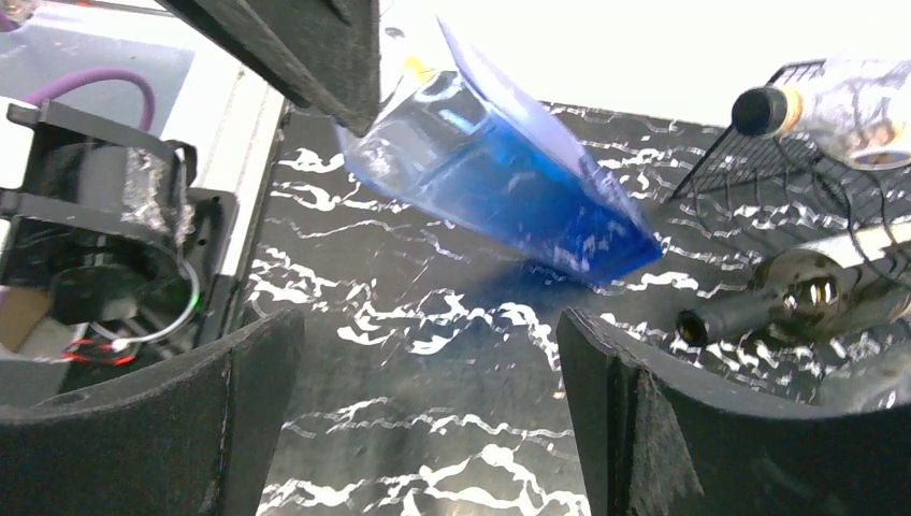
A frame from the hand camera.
Find x, y, z, in centimeters, such that the dark wine bottle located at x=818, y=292 is at the fingertip point plus (x, y, z) along the camera axes x right, y down, z forward.
(27.2, 0.4, 18.7)
How far and in which direction is the white label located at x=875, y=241 from the gripper's fingertips? Give it as x, y, z in centimeters using camera axes x right, y down, z forward.
(32.7, -3.4, 20.2)
